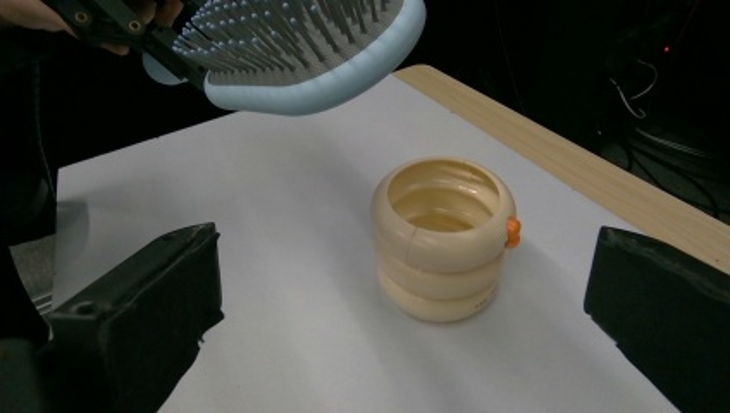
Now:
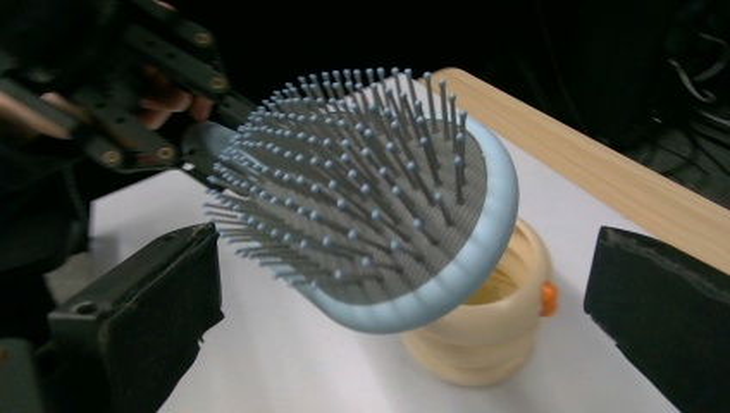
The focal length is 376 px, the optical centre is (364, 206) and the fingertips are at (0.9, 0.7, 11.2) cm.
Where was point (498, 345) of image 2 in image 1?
[467, 273]
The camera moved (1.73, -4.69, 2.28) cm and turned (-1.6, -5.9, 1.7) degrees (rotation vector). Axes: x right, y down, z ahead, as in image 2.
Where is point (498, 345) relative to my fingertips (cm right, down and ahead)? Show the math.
In image 1: (467, 273)
Lens distortion: small
Corrected for the turn = (467, 273) rotated by (1.6, 5.9, -1.7) degrees = (511, 261)
Shift in y = 261 - 345 = -84 px
Pixels from centre = 261 - 206 = 55 px
Depth = (focal length · move down - pixels from centre · move ahead) / shift = (376 · (-4.69) - 55 · 2.28) / (-84) = (-1763.44 - 125.4) / (-84) = -1888.84 / (-84) = 22.5 cm
Right of the camera = (x - centre x) · depth / focal length = (498 - 364) · 22.5 / 376 = 8.0 cm
Down from the camera = (y - centre y) · depth / focal length = (345 - 206) · 22.5 / 376 = 8.3 cm
Offset = (right, down, depth) - fingertips = (8.0, 8.3, 22.5) - (0.9, 0.7, 11.2) = (7.1, 7.6, 11.3) cm
If I closed now, would that point be between the fingertips? no
